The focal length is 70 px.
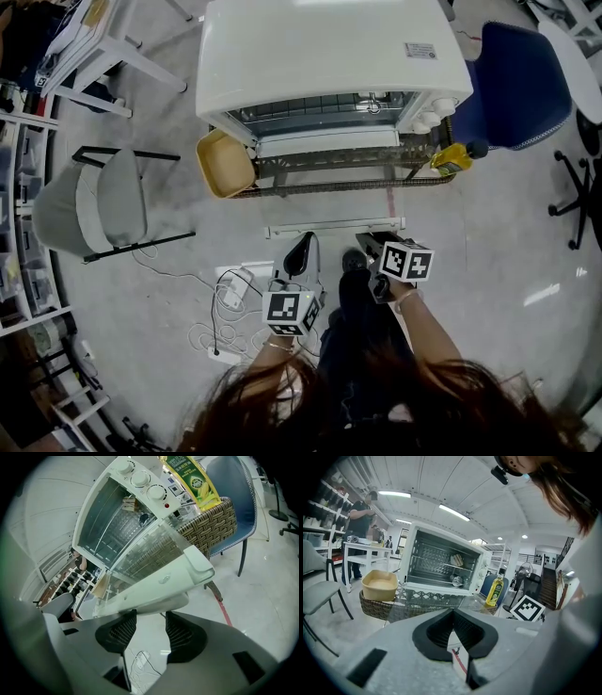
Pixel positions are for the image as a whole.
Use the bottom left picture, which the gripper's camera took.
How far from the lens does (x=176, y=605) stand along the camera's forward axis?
0.079m

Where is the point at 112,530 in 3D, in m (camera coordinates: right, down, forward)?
(-0.265, -0.310, 0.400)

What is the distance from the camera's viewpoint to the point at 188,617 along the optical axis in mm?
65

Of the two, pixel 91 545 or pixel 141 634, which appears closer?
pixel 91 545

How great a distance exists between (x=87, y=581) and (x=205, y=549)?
10.456 ft

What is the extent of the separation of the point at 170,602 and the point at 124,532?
19.97 inches

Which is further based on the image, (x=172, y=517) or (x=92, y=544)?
(x=92, y=544)

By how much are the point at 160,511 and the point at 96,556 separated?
0.345 meters

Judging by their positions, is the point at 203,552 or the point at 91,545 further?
the point at 91,545

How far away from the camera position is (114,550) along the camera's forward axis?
1.354 feet

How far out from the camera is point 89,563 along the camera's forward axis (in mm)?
1361

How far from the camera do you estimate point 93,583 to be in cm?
227.6

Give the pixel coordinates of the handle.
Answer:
(168, 603)

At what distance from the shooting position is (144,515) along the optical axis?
0.743 feet

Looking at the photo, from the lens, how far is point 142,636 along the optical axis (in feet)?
2.287

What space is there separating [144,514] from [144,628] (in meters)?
1.059

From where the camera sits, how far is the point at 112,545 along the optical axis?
41.7 centimetres

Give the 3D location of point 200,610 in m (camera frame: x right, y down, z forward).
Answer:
(0.423, 0.293, 0.491)
